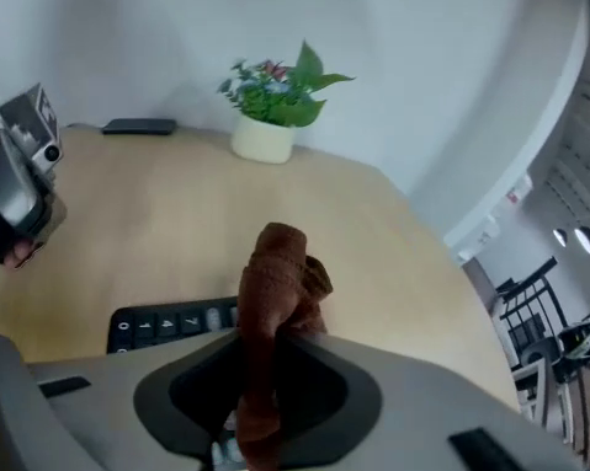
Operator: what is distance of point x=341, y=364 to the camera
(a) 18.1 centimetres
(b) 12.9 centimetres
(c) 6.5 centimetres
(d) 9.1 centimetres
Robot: c
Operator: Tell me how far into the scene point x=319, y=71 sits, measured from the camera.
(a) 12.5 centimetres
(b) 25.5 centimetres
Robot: b
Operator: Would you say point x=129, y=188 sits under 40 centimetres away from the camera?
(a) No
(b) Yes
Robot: b
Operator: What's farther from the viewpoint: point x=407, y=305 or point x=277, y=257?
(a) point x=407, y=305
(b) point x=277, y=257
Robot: a
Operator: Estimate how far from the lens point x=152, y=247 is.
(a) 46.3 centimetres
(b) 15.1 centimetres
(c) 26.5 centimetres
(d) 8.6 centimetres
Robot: b
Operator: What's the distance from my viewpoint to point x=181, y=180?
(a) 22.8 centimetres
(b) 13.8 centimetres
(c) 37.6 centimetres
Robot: a
